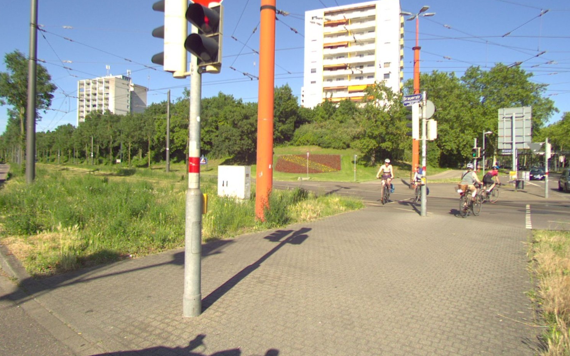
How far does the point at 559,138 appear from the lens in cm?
7542

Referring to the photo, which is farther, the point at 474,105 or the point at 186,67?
the point at 474,105

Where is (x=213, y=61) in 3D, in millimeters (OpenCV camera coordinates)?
(-661, -1042, 3461)

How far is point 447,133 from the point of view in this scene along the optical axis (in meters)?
70.3

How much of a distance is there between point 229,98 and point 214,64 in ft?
248

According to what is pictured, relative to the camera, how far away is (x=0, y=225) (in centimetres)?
695

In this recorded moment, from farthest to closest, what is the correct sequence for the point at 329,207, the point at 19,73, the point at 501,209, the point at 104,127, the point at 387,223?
the point at 104,127 → the point at 19,73 → the point at 501,209 → the point at 329,207 → the point at 387,223

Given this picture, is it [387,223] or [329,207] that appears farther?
[329,207]

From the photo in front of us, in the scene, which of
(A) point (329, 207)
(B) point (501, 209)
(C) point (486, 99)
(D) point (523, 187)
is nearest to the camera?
(A) point (329, 207)

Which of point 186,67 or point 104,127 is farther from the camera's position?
point 104,127

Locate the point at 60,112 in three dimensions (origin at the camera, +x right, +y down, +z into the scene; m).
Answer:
(-19.10, -5.42, 31.32)

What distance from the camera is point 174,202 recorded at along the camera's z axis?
12120 millimetres

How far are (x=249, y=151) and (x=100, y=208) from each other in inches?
1738

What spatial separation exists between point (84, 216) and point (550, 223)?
11.6 metres

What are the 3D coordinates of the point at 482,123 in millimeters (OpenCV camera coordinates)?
(34225, -9333, 68303)

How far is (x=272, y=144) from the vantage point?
6140 cm

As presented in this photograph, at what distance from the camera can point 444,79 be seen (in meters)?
77.0

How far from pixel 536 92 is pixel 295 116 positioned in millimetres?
43516

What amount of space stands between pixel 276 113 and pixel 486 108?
39.0 meters

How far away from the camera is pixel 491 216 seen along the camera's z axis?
1230cm

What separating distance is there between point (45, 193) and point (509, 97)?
74.5 meters

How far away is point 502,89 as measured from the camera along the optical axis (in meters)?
68.7

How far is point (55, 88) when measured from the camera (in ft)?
82.8
